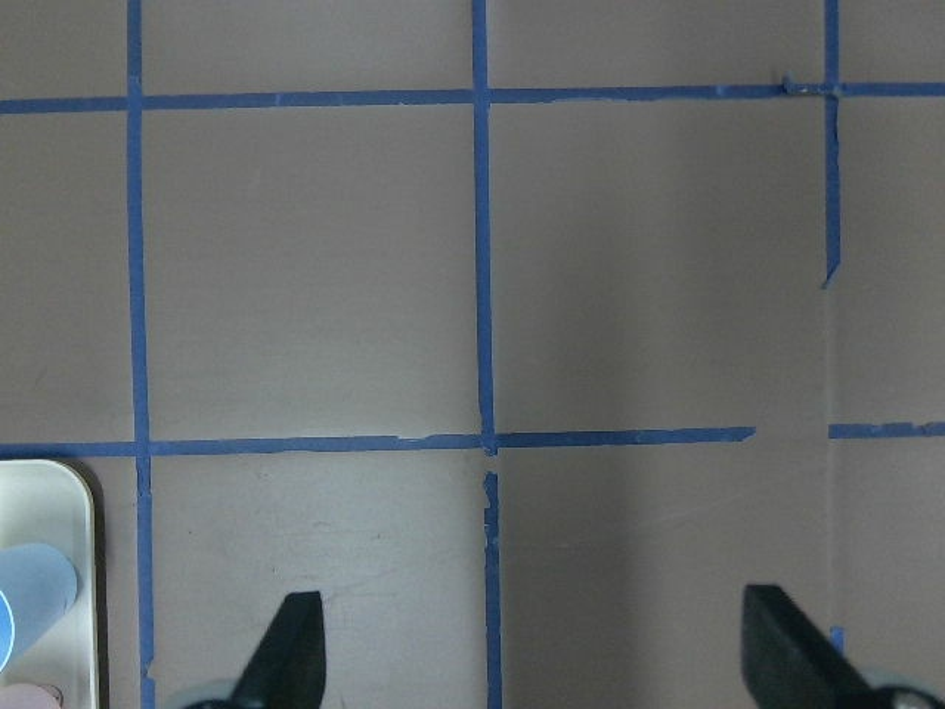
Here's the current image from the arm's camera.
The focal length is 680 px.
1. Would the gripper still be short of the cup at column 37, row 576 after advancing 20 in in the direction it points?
no
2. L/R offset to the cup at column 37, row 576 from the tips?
I'd say 29.1 cm to the left.
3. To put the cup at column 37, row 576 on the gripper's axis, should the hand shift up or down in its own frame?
Shift down.
